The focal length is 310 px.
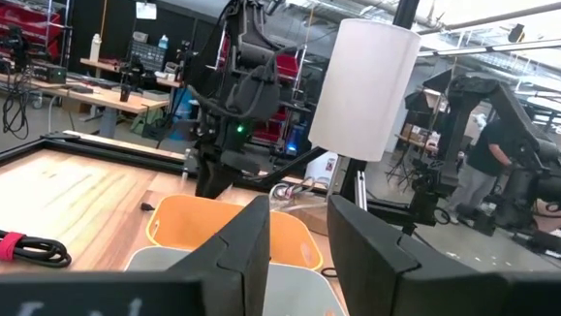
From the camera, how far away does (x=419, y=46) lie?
0.575 metres

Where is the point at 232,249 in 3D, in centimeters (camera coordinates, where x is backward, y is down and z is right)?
(-6.8, 2.0, -1.1)

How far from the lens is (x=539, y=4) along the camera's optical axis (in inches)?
143.72

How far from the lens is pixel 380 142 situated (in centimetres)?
61.8

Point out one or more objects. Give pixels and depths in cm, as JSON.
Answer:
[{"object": "table", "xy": [105, 198], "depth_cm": 54.4}]

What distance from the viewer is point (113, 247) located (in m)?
0.417

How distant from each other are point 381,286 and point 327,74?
0.609m

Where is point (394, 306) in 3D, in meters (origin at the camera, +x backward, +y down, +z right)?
(-0.062, 0.029, 0.022)

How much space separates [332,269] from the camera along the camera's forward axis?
1.689 ft

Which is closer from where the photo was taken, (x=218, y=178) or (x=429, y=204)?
(x=218, y=178)

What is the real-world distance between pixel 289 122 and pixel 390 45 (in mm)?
3778

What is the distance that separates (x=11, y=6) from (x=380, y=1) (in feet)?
15.674

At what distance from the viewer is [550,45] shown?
4.031 metres

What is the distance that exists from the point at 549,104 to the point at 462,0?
1.900 m

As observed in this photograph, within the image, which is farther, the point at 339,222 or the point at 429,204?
the point at 429,204

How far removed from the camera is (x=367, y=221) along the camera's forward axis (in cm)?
8.3

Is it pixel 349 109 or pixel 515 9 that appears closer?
pixel 349 109

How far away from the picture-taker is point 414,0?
724 millimetres
